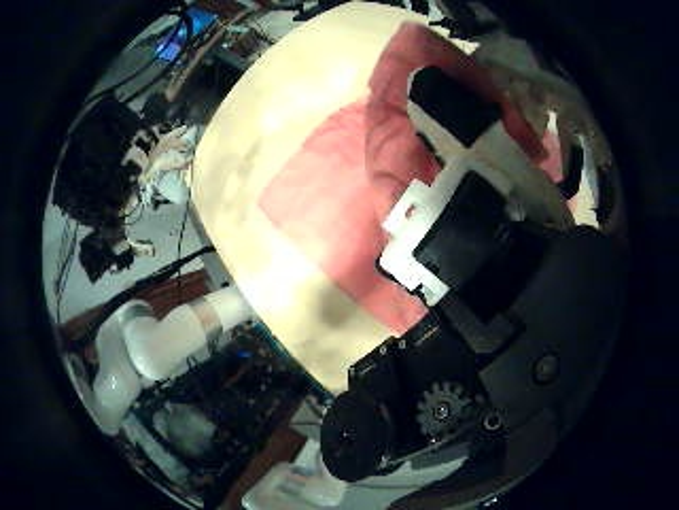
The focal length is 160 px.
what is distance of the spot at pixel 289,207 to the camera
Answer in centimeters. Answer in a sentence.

The estimated depth of the spot at pixel 289,207 from the camera is 21.2 cm.

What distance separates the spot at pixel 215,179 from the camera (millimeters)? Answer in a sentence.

Along the camera's viewing axis, the spot at pixel 215,179 is 302 mm out.

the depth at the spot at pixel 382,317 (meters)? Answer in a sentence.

The spot at pixel 382,317 has a depth from the camera of 0.201 m.

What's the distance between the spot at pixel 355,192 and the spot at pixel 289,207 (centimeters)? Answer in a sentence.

A string stretched from the spot at pixel 355,192 to the spot at pixel 289,207 would measure 9.3 cm.

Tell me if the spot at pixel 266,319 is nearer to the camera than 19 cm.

no

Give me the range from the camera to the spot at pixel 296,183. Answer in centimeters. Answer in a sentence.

In camera coordinates, the spot at pixel 296,183 has a depth of 20.2 cm.

